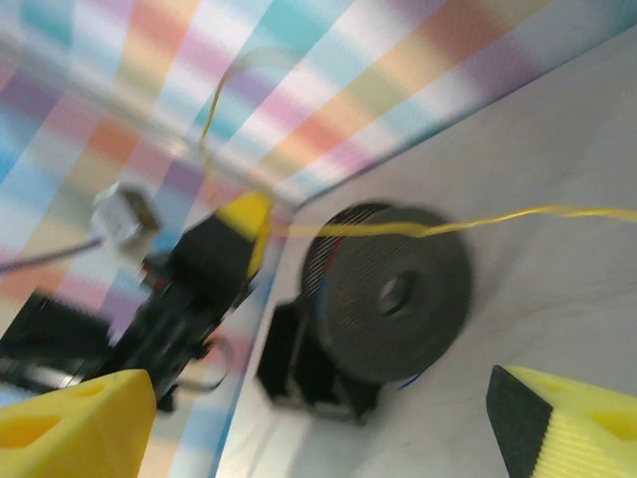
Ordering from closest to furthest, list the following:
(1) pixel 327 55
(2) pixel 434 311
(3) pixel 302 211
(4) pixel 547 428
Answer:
(4) pixel 547 428, (2) pixel 434 311, (1) pixel 327 55, (3) pixel 302 211

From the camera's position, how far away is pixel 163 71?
0.761 m

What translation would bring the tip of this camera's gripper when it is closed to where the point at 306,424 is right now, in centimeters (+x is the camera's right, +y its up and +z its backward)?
(-1.4, -26.4, -54.0)

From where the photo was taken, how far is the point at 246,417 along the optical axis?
0.803m

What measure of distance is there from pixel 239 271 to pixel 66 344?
0.129 m

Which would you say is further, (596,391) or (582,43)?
(582,43)

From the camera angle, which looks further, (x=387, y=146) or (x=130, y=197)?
(x=387, y=146)

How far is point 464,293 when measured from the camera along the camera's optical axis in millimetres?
455

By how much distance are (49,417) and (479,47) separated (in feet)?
2.067

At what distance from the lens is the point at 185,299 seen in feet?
0.868

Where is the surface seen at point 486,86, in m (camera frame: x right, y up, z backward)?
(0.265, 0.238, -0.598)

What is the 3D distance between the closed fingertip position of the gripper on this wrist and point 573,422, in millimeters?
51

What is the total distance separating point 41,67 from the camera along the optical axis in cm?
83.0

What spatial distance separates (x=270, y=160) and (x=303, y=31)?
38.0cm

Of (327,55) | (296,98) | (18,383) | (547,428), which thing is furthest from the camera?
(296,98)

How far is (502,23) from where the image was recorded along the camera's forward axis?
1.666ft

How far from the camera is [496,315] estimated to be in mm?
438

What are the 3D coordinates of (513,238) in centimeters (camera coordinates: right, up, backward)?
(23.7, 0.2, -46.3)

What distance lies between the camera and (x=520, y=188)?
0.485 meters

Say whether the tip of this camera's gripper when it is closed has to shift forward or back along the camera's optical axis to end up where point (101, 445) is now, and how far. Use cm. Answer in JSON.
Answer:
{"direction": "back", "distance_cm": 1.9}

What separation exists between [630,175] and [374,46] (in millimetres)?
381

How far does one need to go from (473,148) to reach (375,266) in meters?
0.304

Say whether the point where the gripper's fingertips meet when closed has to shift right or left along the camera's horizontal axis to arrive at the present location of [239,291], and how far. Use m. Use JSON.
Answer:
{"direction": "left", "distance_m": 0.057}

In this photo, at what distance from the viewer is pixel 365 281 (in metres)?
0.402

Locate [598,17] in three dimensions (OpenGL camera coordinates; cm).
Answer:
(34.6, 27.1, -47.2)

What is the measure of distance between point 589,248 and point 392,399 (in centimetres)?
29.1

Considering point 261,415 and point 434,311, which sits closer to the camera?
point 434,311
